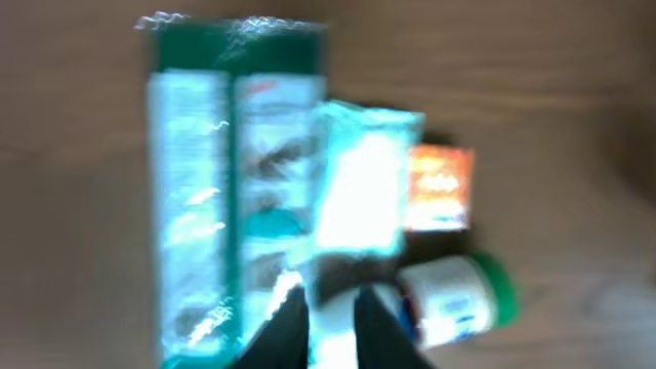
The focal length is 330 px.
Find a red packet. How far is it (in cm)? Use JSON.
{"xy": [441, 163], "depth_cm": 29.0}
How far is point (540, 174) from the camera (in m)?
0.337
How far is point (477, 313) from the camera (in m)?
0.265
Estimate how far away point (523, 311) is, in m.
0.349
